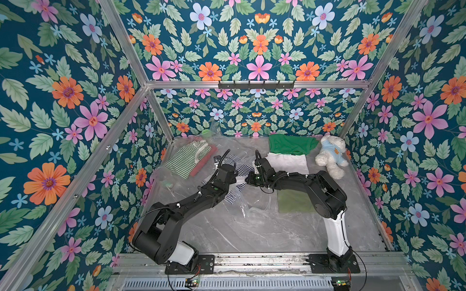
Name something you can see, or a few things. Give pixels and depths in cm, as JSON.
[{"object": "green white striped garment", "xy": [182, 162], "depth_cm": 103.9}, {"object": "red garment", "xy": [206, 157], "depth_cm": 106.2}]
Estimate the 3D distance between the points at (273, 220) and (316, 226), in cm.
20.5
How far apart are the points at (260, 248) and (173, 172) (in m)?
0.630
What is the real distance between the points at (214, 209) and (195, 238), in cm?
15.5
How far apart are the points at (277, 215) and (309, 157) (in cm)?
43.9
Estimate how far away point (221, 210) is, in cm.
90.8
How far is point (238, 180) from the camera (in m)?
0.990
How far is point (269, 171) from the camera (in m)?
0.804
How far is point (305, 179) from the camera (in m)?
0.608
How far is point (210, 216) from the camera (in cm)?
89.4
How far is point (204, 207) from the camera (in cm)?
58.9
